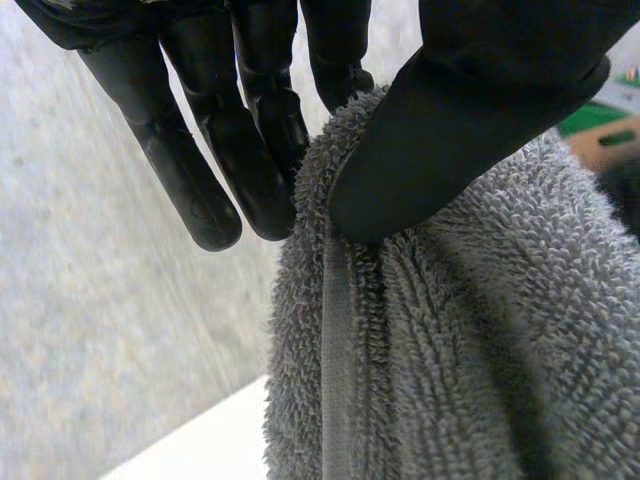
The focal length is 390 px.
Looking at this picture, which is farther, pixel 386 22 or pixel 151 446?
pixel 386 22

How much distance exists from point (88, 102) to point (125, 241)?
232 millimetres

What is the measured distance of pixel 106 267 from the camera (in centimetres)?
62.5

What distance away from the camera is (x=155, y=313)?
65.3 centimetres

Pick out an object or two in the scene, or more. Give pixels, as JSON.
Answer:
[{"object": "flat woven hem band", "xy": [335, 349]}]

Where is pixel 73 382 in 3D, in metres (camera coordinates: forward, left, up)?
(0.591, 0.376, -0.212)

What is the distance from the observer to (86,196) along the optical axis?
0.618m

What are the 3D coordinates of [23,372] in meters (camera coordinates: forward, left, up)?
(0.565, 0.432, -0.188)

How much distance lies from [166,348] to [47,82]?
0.460 meters

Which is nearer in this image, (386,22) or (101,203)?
(101,203)

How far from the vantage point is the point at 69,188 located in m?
0.608

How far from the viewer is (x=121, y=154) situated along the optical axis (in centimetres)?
64.7

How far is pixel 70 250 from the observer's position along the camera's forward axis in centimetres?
60.3

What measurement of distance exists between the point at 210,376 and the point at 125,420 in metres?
0.144

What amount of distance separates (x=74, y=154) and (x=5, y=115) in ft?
0.327

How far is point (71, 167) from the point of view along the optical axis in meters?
0.612

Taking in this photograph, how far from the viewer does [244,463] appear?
0.487m

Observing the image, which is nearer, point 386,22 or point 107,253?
point 107,253
